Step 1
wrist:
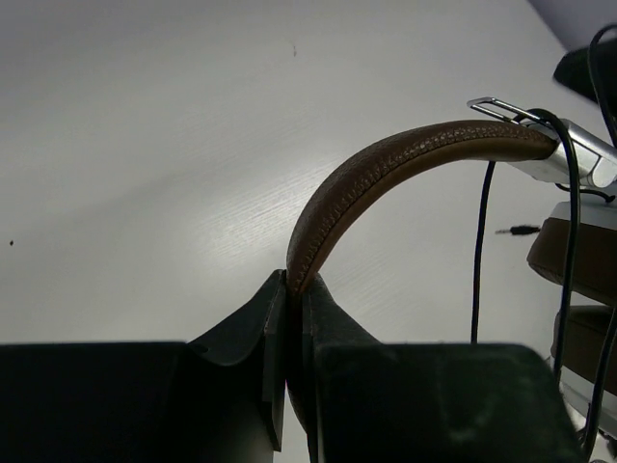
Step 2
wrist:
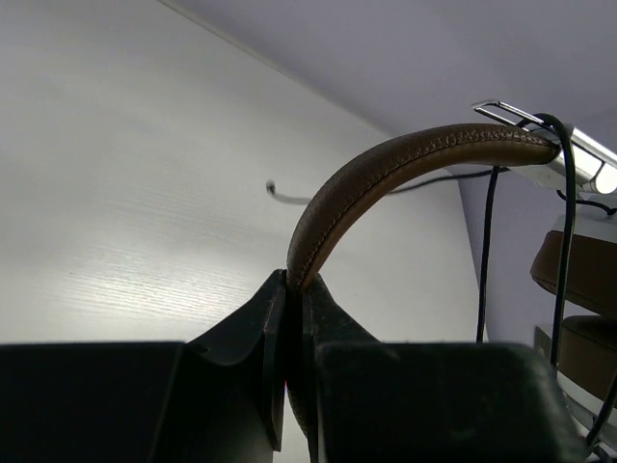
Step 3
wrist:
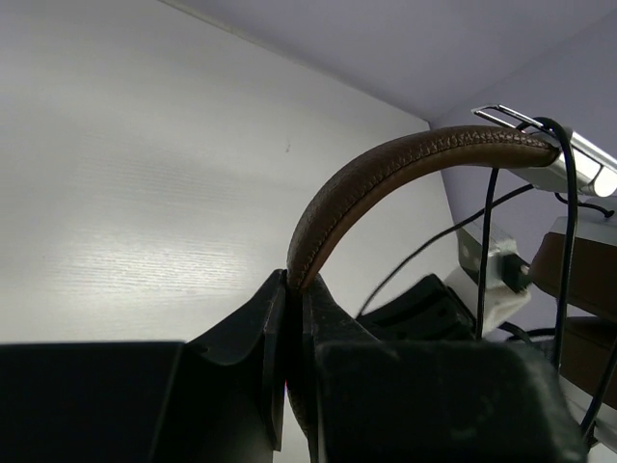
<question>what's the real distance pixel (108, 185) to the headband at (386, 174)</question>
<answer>383 mm</answer>
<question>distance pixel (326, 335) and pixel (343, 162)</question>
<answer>615 mm</answer>
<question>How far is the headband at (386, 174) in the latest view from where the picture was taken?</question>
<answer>115 mm</answer>
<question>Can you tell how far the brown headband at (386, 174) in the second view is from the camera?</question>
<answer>115 mm</answer>
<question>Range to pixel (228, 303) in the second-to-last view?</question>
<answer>424 mm</answer>
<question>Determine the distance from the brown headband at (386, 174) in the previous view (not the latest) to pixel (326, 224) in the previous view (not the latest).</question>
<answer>24 mm</answer>
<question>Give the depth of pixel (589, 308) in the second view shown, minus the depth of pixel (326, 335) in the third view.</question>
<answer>64 mm</answer>
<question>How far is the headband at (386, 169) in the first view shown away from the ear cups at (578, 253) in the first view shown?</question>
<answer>90 mm</answer>
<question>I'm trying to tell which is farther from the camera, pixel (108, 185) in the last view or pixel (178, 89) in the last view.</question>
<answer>pixel (178, 89) in the last view</answer>
